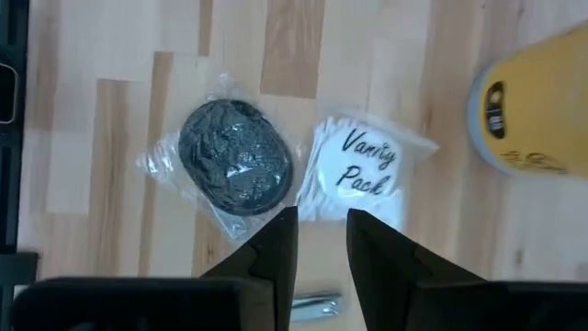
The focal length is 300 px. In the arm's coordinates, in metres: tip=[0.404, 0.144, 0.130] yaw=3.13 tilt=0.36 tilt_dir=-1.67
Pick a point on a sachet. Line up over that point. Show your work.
Sachet: at (355, 172)
Where the gripper would land: (303, 189)
Error right in the image ≈ 0.038 m
Error up in the image ≈ 0.013 m
Image right, in the arm's axes = (cos(yaw), sin(yaw)) = (cos(3.13), sin(3.13)) = (-1.000, 0.012)
Image up, in the arm's axes = (-sin(yaw), cos(yaw)) = (-0.012, -1.000)
Move = error right × image right + error up × image up = 0.038 × (-1.000, 0.012) + 0.013 × (-0.012, -1.000) = (-0.038, -0.013) m
New position = tip + move = (0.404, 0.144) + (-0.038, -0.013) = (0.366, 0.131) m
Distance to move = √((-0.038)² + (-0.013)²) = 0.040 m
Lined up before moving (within 0.02 m)? 0.040 ≥ 0.02, so no
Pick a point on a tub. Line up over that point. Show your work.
Tub: at (538, 109)
Where the gripper would land: (303, 189)
Error right in the image ≈ 0.138 m
Error up in the image ≈ 0.052 m
Image right, in the arm's axes = (cos(yaw), sin(yaw)) = (cos(3.13), sin(3.13)) = (-1.000, 0.012)
Image up, in the arm's axes = (-sin(yaw), cos(yaw)) = (-0.012, -1.000)
Move = error right × image right + error up × image up = 0.138 × (-1.000, 0.012) + 0.052 × (-0.012, -1.000) = (-0.139, -0.050) m
New position = tip + move = (0.404, 0.144) + (-0.139, -0.050) = (0.265, 0.094) m
Distance to move = √((-0.139)² + (-0.050)²) = 0.148 m
Lined up before moving (within 0.02 m)? 0.148 ≥ 0.02, so no
